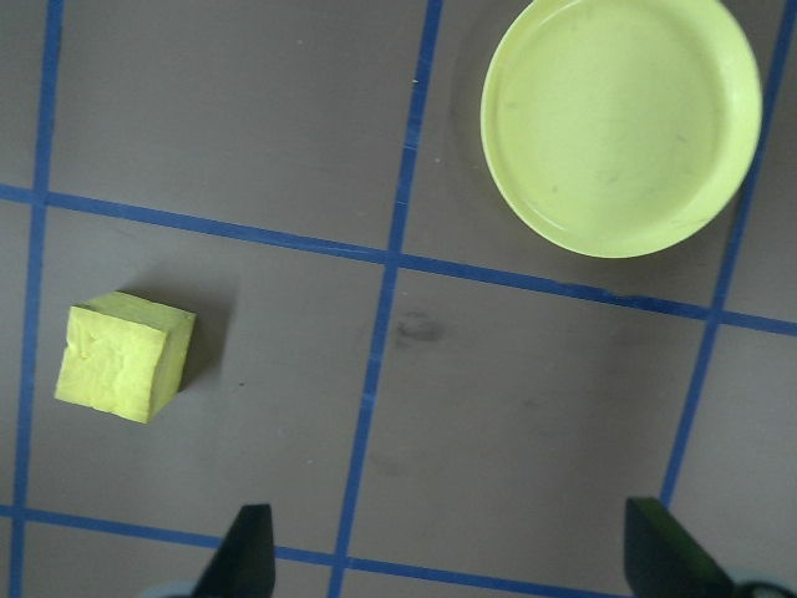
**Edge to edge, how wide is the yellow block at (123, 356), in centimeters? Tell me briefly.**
To grasp the yellow block at (123, 356), the gripper must open about 7.9 cm.

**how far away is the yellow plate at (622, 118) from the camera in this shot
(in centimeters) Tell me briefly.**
Measured from the camera, the yellow plate at (622, 118) is 38.8 cm away.

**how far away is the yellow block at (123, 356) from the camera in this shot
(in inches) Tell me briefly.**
Along the camera's viewing axis, the yellow block at (123, 356) is 13.9 in out.

